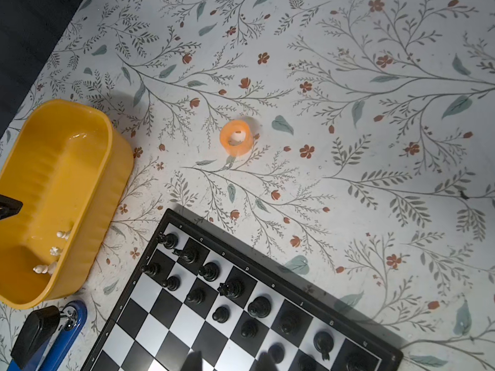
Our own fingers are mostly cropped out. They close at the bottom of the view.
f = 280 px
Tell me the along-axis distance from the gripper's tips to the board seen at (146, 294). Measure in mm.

193 millimeters.

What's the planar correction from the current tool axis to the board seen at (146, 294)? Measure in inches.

Left: 3.7 inches, then down: 5.7 inches.

